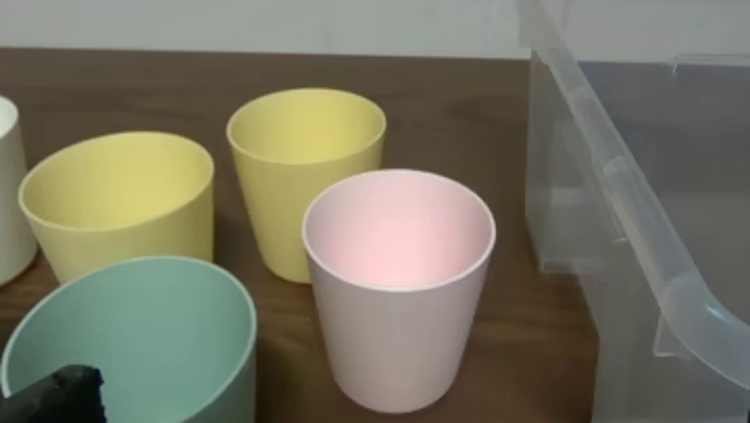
The mint cup seen at [153, 321] would end up on which side, right or left, if the picture were turned through 180°?
Right.
To drag a cursor across this photo from the mint cup seen at [153, 321] to the pink cup seen at [398, 226], which way would you move the mouse, left or right?
Right.
If the picture were flipped upside down, would the mint cup seen at [153, 321] be above the pink cup seen at [398, 226]?
Yes.
To drag a selection box from the center of the pink cup seen at [398, 226] to the center of the mint cup seen at [153, 321] in top-origin pixel coordinates, would the y displacement be negative or positive?
Positive.
